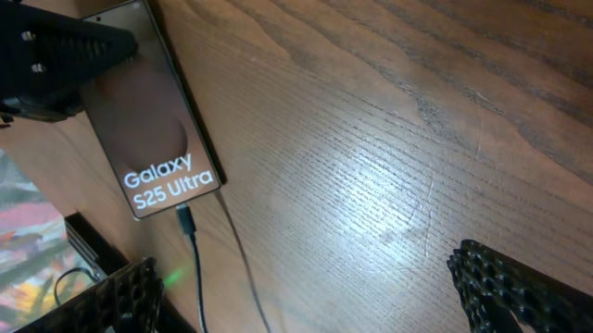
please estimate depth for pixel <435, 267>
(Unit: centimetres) It's 17.4 centimetres away.
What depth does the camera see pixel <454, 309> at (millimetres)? Approximately 84 millimetres.
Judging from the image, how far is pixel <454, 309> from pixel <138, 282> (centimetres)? Somewhere around 9.2 centimetres.
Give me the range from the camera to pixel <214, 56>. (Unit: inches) The depth is 8.5 inches.
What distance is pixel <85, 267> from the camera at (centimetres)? It's roughly 49.0 centimetres from the lens.
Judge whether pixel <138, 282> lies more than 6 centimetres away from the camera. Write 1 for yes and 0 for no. 1
